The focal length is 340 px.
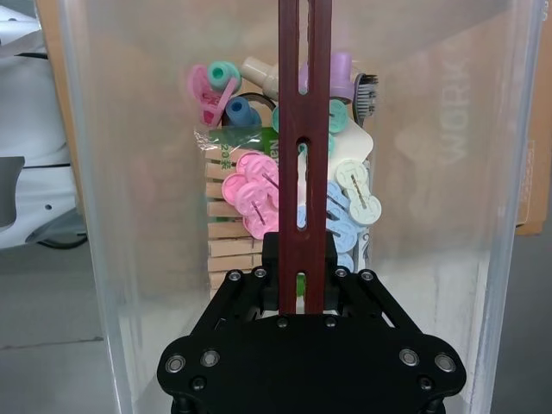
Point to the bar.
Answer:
(302, 129)

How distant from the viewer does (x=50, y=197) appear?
56.0cm

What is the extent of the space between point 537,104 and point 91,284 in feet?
3.437

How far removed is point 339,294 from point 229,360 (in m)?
0.061

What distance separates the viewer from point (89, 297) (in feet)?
3.052

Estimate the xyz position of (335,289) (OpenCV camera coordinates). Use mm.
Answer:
(27, 36, 150)

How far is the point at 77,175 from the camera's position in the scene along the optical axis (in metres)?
0.409

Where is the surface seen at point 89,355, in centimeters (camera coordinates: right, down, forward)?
(-53.3, 42.8, 96.5)

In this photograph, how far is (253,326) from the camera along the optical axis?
0.121 metres

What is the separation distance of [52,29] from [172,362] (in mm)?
414

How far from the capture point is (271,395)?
98 mm

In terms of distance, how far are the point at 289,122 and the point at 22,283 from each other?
1049 mm

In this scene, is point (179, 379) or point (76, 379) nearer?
point (179, 379)

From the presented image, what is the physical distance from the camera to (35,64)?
19.62 inches

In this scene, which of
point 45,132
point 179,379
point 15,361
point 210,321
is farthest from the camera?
point 15,361

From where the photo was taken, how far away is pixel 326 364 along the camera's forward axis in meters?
0.107

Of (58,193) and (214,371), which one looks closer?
(214,371)

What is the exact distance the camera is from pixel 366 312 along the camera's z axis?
136mm
